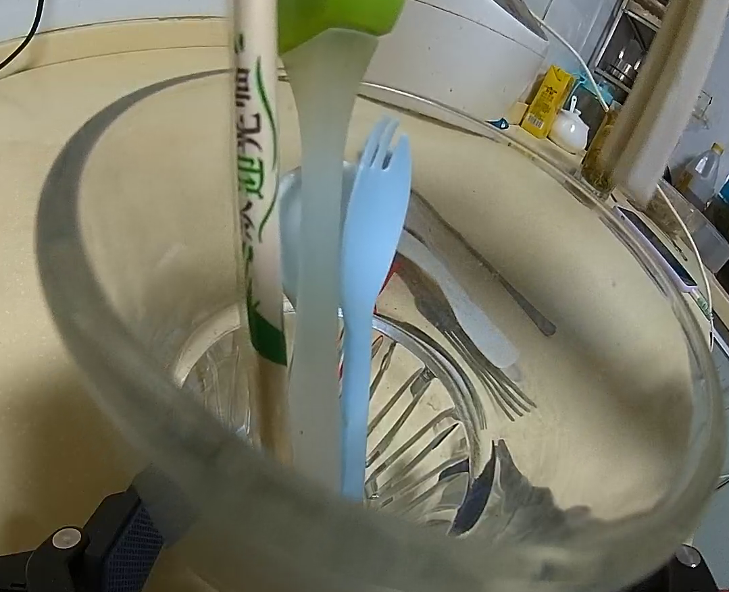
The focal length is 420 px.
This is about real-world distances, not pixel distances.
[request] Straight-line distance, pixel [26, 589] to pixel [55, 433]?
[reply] Approx. 2.8 inches.
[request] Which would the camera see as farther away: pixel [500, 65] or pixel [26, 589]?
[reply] Pixel [500, 65].
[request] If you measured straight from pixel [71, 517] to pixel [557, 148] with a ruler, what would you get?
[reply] Approx. 30.8 inches.
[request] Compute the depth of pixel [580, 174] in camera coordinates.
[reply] Approx. 20.1 inches.
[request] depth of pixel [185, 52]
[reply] Approx. 17.0 inches.
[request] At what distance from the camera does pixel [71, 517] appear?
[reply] Approx. 3.5 inches.
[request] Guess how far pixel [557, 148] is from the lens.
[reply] Approx. 25.6 inches.
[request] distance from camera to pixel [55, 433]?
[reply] Approx. 4.1 inches.
